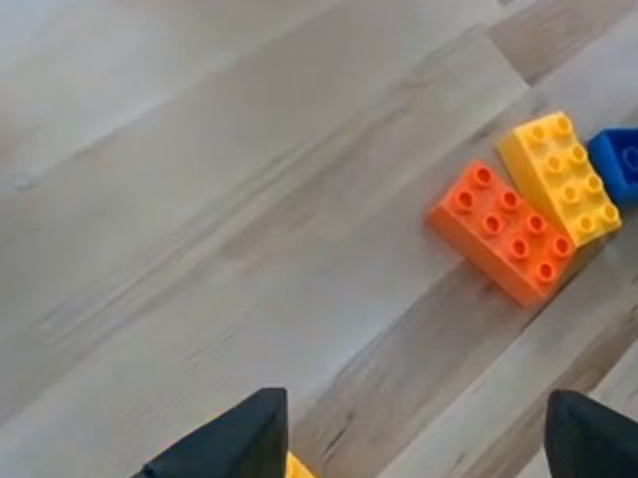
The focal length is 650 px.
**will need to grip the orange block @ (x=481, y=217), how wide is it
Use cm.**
4 centimetres

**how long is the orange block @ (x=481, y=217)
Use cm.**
6 centimetres

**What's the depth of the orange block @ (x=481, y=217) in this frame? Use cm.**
29 centimetres

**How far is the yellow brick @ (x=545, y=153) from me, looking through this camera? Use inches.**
12 inches

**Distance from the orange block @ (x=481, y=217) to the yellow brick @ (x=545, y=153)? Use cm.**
5 centimetres

